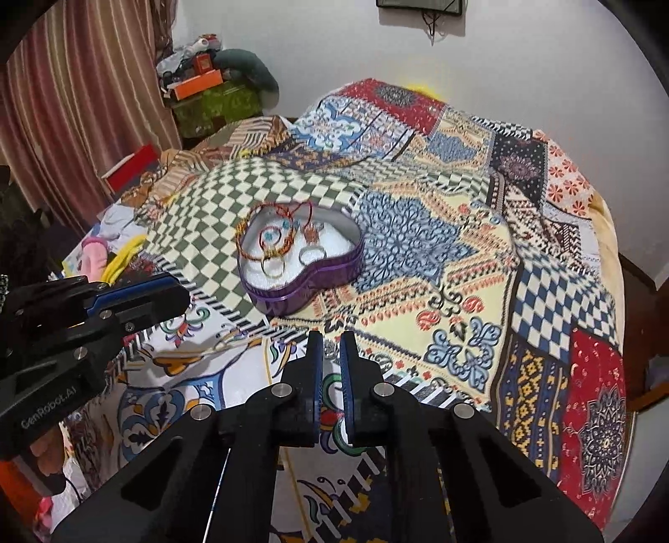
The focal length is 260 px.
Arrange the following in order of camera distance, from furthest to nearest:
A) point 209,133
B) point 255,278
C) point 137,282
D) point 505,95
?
point 209,133 → point 505,95 → point 255,278 → point 137,282

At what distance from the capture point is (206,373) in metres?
0.145

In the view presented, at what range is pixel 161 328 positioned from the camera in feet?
0.609

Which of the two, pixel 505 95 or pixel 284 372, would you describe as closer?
pixel 284 372

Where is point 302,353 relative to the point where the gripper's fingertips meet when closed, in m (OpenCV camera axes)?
(-0.015, 0.009, 0.018)

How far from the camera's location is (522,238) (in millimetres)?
240

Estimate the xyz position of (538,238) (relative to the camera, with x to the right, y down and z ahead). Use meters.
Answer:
(0.269, -0.047, 0.243)

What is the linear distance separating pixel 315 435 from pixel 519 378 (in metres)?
0.167

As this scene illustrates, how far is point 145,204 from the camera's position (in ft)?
2.135

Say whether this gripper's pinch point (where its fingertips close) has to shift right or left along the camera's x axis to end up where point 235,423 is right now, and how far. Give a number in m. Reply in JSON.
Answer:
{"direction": "left", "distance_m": 0.029}

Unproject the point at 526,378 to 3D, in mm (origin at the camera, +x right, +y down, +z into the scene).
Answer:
(151, 78, 140)

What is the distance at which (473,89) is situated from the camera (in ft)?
2.751

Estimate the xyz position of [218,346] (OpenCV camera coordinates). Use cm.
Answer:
(-7.9, 5.2, 17.4)

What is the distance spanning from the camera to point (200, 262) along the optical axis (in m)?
0.232

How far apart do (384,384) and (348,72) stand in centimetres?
151.2

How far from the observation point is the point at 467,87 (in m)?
0.849

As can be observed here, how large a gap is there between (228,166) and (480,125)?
0.578 metres

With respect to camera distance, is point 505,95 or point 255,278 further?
point 505,95

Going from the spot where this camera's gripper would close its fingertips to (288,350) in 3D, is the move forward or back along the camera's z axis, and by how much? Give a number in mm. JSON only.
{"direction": "forward", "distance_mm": 21}

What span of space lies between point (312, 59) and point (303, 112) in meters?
0.383

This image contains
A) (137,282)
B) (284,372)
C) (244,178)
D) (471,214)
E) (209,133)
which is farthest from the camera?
(209,133)

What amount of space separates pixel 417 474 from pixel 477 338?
0.436ft

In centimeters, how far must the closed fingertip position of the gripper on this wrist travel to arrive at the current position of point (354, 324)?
3.2

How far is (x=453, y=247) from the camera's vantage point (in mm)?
205

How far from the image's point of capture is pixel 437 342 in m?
0.146

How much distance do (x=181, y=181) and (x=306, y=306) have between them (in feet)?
2.463

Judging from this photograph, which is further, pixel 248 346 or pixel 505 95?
pixel 505 95
